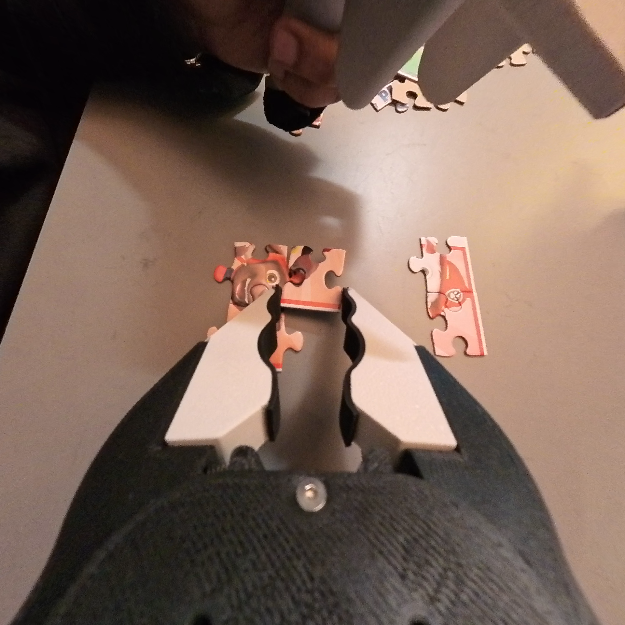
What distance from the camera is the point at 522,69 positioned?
0.223m

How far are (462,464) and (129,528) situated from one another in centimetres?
6.7

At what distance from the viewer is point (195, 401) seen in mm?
72

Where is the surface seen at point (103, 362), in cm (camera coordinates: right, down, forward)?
(-11.2, 2.7, 14.1)

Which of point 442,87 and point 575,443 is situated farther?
point 575,443

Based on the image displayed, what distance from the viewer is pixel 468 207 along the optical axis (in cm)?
18.6

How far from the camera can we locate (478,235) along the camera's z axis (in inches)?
7.17

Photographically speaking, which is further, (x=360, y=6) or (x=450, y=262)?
(x=450, y=262)

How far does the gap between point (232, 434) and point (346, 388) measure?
0.033 metres

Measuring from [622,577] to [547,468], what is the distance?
0.062 m

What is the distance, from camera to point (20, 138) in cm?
15.8

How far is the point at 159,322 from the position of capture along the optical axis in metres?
0.148

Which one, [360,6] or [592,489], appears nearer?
[360,6]

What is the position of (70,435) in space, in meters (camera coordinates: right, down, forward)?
(-0.122, 0.062, 0.132)

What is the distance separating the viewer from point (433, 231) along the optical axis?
17.9 cm

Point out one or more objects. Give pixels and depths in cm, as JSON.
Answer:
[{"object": "table", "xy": [135, 209], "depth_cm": 16.3}]

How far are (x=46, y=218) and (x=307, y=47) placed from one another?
0.172 m

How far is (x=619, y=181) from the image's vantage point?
205 mm
